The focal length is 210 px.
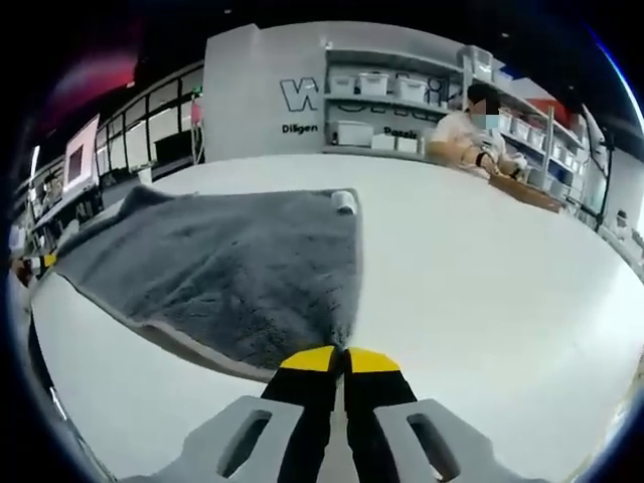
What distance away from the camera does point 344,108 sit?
222.0 centimetres

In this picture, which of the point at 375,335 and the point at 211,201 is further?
the point at 211,201

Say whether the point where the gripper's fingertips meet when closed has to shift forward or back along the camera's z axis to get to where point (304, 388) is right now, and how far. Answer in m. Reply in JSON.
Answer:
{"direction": "back", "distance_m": 0.060}

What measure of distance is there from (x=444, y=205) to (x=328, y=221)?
0.852 feet

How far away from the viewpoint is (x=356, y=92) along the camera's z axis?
5.890 ft

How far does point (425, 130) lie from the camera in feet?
7.30

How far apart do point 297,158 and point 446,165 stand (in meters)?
0.81

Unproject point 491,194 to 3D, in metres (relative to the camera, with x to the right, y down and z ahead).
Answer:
(0.524, -0.185, 0.548)

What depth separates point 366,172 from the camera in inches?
23.67

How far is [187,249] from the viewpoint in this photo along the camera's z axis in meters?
0.20

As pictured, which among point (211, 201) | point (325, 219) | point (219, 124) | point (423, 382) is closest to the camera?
point (423, 382)

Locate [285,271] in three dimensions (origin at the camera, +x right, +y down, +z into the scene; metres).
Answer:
(-0.041, 0.018, 0.174)

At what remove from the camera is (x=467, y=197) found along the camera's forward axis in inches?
18.09

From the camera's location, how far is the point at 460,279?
0.602 ft

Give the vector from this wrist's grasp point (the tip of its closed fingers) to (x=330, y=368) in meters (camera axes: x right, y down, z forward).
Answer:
(-0.013, -0.002, -0.043)

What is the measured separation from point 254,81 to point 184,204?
279.5 cm

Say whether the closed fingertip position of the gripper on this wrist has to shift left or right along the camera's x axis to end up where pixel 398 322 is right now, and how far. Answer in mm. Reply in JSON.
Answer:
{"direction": "right", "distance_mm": 36}

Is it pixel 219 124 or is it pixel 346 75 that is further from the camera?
pixel 219 124

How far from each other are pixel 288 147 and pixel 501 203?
2.61 meters

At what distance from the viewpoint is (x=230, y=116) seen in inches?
86.38

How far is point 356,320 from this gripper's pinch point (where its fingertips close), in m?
0.02

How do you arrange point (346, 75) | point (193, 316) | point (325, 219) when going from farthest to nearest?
1. point (346, 75)
2. point (325, 219)
3. point (193, 316)

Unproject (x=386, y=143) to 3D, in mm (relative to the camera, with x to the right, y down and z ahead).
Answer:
(574, -1162, 2056)

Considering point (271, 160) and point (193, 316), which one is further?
point (271, 160)

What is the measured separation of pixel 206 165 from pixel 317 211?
3.279 ft

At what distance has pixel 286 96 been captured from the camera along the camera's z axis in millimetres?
2148

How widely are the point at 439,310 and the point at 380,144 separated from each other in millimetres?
2297
